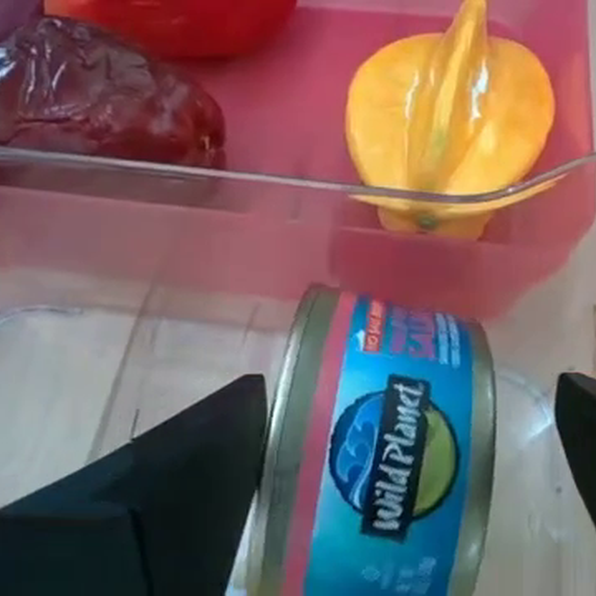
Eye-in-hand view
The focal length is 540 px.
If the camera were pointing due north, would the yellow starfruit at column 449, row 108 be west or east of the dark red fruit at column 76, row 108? east
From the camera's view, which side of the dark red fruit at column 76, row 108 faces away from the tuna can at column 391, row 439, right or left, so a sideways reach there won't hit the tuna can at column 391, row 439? left
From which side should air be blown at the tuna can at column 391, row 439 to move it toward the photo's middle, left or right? right
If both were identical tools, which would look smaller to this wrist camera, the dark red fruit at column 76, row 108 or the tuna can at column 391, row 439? the dark red fruit
